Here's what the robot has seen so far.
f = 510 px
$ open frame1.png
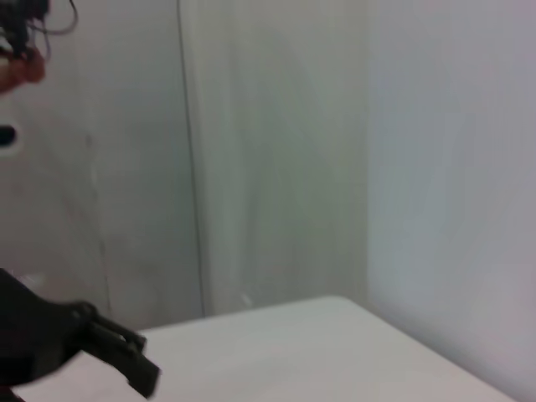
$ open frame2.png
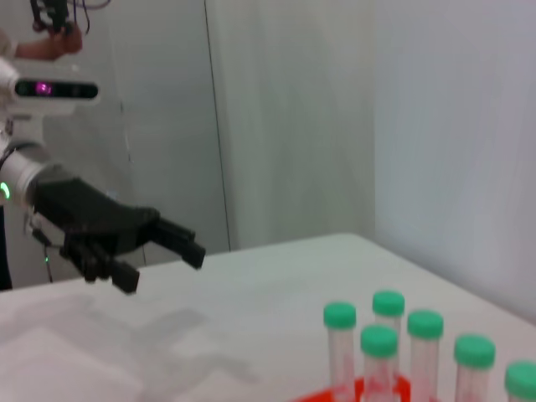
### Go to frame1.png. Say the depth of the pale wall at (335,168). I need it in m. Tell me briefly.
Around 0.80 m.

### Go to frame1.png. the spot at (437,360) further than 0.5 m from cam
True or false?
True

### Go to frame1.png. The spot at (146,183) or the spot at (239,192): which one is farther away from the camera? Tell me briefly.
Looks like the spot at (146,183).

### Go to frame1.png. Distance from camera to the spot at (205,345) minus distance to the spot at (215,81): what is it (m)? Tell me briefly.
Approximately -0.58 m.

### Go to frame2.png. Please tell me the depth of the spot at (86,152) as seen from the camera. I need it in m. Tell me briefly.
Approximately 1.57 m.

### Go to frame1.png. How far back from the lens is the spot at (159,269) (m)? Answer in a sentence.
It's 1.53 m away.

